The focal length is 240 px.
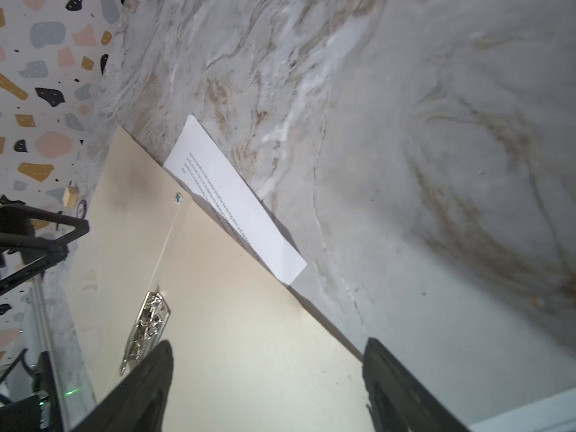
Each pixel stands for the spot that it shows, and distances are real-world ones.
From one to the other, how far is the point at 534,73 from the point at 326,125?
0.340 ft

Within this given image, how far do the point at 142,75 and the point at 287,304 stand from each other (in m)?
0.376

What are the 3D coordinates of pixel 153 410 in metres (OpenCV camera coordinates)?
(-0.045, 0.060, 0.077)

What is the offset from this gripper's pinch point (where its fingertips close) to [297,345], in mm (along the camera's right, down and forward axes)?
(15, 34, 74)

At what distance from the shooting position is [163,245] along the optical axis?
0.874ft

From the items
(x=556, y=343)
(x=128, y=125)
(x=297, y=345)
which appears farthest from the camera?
(x=128, y=125)

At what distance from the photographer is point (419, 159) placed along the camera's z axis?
145 mm

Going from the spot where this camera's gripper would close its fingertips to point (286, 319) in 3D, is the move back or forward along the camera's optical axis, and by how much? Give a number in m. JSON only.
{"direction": "forward", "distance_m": 0.081}

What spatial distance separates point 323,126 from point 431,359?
0.146 meters

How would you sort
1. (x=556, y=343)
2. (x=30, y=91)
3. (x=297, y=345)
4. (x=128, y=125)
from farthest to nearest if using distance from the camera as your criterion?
(x=30, y=91) > (x=128, y=125) > (x=297, y=345) > (x=556, y=343)

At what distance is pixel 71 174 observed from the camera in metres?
0.523

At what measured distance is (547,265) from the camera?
4.52 inches

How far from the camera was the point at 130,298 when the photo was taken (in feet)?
0.964

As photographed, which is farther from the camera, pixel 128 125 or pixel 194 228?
pixel 128 125

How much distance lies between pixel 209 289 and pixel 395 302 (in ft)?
0.507

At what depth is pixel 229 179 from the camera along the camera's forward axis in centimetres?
22.3

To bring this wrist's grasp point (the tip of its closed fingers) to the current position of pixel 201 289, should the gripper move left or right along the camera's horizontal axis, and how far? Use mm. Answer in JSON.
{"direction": "left", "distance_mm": 75}

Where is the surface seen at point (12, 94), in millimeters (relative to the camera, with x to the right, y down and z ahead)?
(-510, -212, 406)

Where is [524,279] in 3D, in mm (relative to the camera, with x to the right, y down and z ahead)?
(106, 27, 118)

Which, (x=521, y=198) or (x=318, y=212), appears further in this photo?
(x=318, y=212)

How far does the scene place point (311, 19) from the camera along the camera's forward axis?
19.4cm

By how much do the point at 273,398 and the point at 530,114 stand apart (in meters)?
0.214

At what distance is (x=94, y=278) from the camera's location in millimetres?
360

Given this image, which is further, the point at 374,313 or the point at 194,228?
the point at 194,228

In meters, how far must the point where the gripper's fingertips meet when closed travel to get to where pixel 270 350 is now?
0.095

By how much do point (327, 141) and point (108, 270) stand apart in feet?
1.172

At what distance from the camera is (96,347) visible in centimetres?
33.2
